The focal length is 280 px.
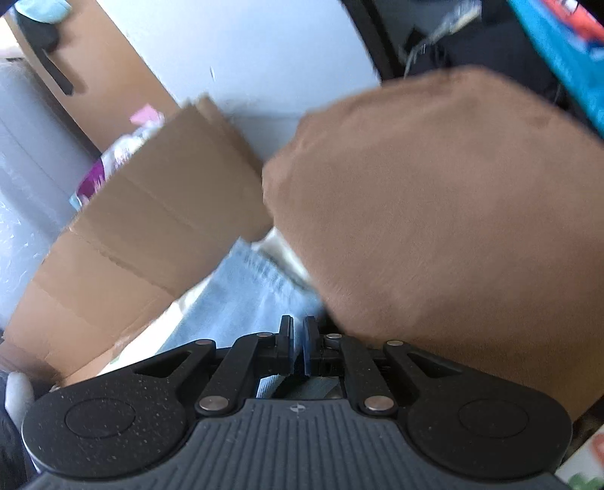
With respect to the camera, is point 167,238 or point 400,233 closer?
point 400,233

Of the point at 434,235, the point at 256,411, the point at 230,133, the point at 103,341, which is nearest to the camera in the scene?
the point at 256,411

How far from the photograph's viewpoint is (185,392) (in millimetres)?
62

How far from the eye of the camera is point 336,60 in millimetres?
246

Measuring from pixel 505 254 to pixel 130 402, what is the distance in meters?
0.150

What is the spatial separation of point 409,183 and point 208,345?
12.5 centimetres

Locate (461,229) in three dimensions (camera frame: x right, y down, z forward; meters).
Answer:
(0.075, -0.015, 0.121)

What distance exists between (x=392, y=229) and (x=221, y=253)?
263mm

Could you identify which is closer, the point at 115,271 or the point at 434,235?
the point at 434,235

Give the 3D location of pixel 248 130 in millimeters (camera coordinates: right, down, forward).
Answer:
(-63, -138, 273)

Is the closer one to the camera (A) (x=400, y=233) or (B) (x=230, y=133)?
(A) (x=400, y=233)

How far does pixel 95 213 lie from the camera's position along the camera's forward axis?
0.808 feet

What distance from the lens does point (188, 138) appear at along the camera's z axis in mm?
240

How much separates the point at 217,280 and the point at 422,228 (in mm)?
234

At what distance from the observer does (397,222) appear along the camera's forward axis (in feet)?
0.444

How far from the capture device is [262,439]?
0.045 m

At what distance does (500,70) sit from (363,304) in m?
0.356

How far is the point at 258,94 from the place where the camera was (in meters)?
0.260

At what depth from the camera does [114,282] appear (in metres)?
0.322

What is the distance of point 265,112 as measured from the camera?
0.271 meters

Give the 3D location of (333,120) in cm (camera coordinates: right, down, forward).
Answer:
(2.2, -11.5, 21.2)

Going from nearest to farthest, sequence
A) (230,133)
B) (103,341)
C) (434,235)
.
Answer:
1. (434,235)
2. (230,133)
3. (103,341)

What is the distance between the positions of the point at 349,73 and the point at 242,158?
0.152 m
